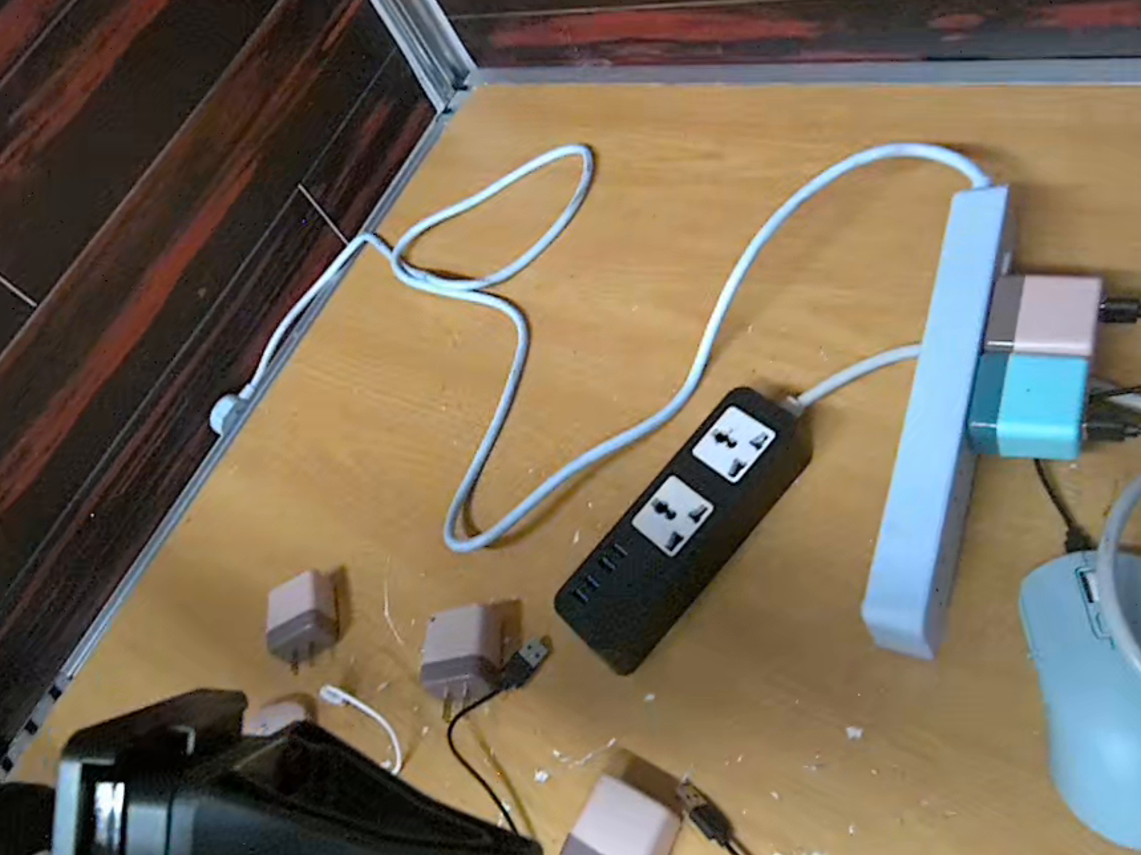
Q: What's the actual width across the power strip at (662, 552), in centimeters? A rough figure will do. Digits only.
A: 6
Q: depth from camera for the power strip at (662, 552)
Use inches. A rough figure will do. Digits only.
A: 18
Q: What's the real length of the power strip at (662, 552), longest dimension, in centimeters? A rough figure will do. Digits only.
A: 16
